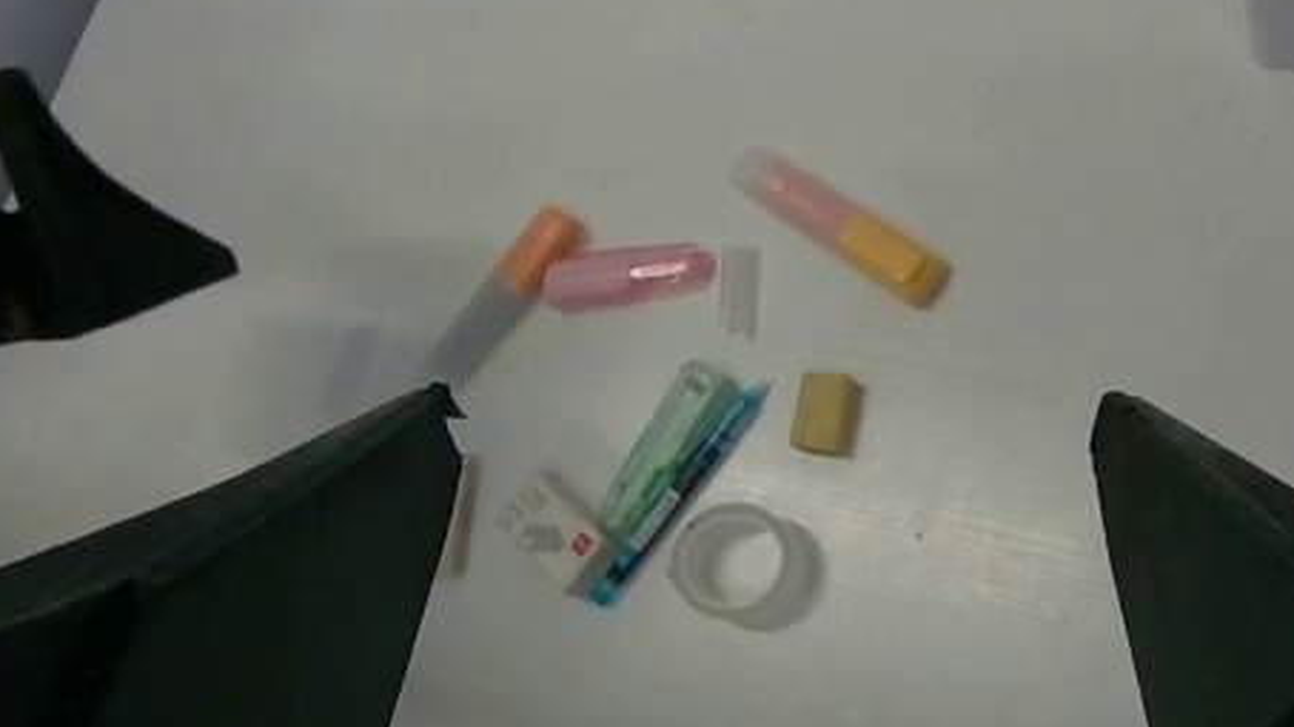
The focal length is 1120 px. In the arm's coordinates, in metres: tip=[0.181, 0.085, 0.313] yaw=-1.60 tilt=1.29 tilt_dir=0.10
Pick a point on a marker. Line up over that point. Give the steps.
Marker: pixel (736, 423)
Going straight down, the gripper lands at: (1128, 619)
Offset right in the image: about -0.159 m
Offset up in the image: about 0.086 m
Image right, in the arm's axes = (cos(yaw), sin(yaw)) = (cos(-1.60), sin(-1.60)) = (-0.029, -1.000)
Image up, in the arm's axes = (-sin(yaw), cos(yaw)) = (1.000, -0.029)
Move = offset right * image right + offset up * image up = -0.159 * (-0.029, -1.000) + 0.086 * (1.000, -0.029) = (0.091, 0.157) m
Target = tip + move = (0.181, 0.085) + (0.091, 0.157) = (0.272, 0.242) m
Length of the move = sqrt(0.091^2 + 0.157^2) = 0.181 m
Lined up before the move (within 0.02 m)? 0.181 >= 0.02, so no
